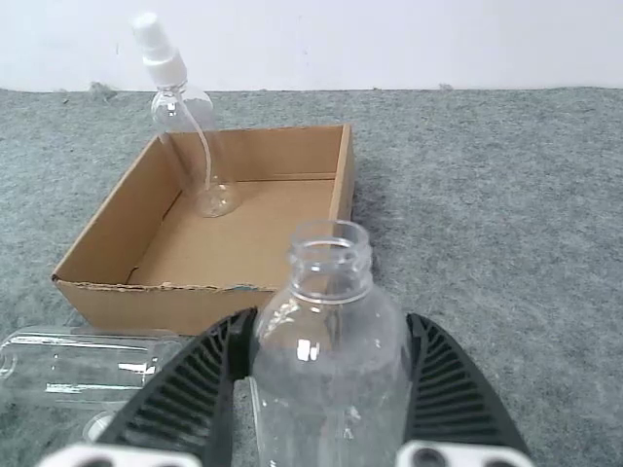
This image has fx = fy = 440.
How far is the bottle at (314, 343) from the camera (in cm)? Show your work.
Actual span: about 4.1 cm
Edge pixels: (251, 343), (409, 343)
Span in the image = 409 - 251 = 158 px
Depth = focal length * actual span / span in the image = 440 * 4.1 / 158 = 11.4 cm
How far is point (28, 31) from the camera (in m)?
0.513
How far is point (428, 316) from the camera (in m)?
0.252
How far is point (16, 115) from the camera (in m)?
0.530
